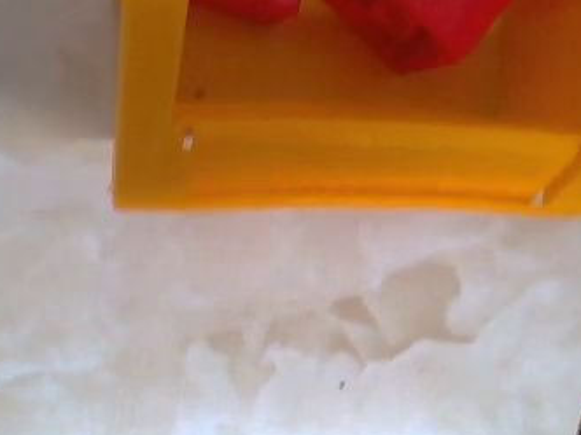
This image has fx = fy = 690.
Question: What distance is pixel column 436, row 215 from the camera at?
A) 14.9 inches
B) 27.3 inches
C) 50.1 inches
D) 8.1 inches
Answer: D)

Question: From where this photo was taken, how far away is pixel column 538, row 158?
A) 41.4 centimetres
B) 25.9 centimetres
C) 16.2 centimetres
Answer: C)

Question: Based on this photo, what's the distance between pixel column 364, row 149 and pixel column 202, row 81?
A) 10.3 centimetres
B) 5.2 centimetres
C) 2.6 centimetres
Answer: B)

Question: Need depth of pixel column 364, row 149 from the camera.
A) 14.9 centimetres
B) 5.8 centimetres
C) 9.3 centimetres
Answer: A)

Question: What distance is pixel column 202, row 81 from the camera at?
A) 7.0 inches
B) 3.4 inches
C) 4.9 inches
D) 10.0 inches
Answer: A)

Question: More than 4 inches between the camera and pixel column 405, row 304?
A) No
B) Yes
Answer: B)

